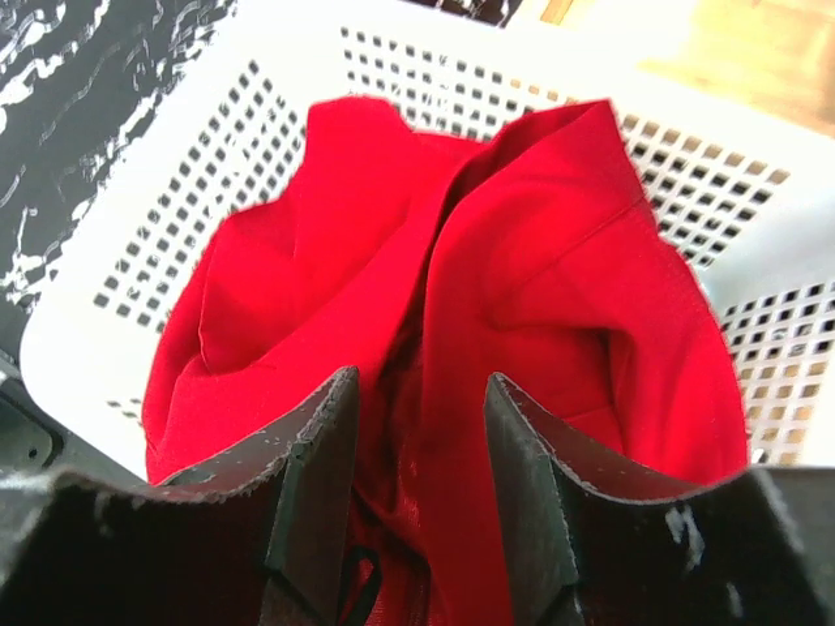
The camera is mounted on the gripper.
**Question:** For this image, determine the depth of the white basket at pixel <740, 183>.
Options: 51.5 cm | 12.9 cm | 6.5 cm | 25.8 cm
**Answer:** 25.8 cm

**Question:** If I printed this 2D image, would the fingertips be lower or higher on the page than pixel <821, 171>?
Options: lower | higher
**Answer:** lower

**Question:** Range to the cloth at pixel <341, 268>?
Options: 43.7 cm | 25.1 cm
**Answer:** 25.1 cm

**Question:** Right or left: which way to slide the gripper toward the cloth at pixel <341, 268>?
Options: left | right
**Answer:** left

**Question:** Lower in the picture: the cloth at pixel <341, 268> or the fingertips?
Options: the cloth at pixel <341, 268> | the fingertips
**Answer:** the fingertips

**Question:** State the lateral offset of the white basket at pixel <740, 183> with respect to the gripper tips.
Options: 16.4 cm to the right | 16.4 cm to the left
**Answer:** 16.4 cm to the right

